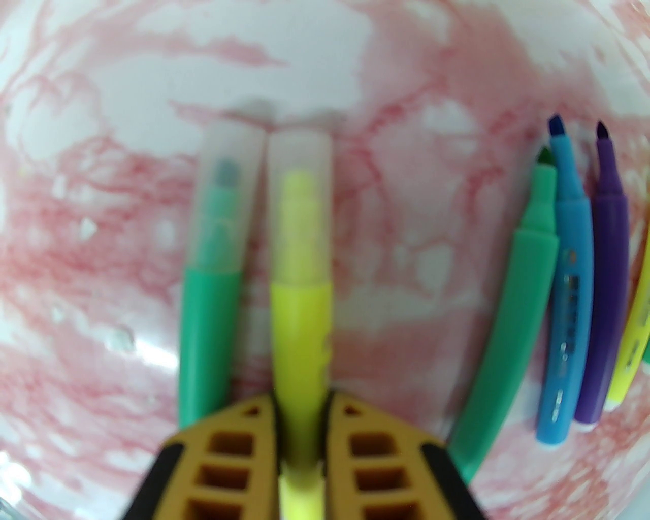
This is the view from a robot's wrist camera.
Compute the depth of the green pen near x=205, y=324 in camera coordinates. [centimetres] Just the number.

8.1

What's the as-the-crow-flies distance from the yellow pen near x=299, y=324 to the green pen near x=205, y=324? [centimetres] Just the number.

2.4

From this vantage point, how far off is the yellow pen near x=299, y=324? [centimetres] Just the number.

7.7

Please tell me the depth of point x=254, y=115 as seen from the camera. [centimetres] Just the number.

8.5

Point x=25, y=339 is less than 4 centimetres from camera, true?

no

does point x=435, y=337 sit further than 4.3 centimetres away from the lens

yes

